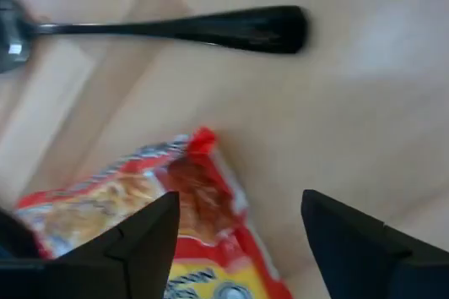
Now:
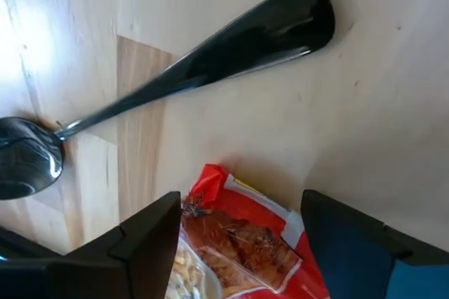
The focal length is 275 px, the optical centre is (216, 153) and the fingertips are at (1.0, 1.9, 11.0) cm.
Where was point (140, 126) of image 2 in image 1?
[128, 55]
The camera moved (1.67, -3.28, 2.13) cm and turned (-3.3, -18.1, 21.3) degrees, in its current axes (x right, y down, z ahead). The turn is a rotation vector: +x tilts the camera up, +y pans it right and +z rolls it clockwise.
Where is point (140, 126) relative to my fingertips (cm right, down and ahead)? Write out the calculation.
In image 1: (128, 55)
Lens distortion: small
Without the rotation = (128, 55) rotated by (3.3, 18.1, -21.3) degrees = (185, 66)
Disparity in y = 66 − 126 = -60 px
Pixels from centre = 66 − 153 = -87 px
Depth = (focal length × move down − pixels from centre × move ahead) / disparity = (275 × (-3.28) − (-87) × 2.13) / (-60) = (-902 − (-185.31)) / (-60) = -716.69 / (-60) = 11.9 cm
Right of the camera = (x − centre x) × depth / focal length = (140 − 216) × 11.9 / 275 = -3.3 cm
Down from the camera = (y − centre y) × depth / focal length = (126 − 153) × 11.9 / 275 = -1.2 cm
From the fingertips = (right, down, depth) − fingertips = (-3.3, -1.2, 11.9) − (1.0, 1.9, 11.0) = (-4.3, -3.1, 0.9) cm
Between the fingers? no
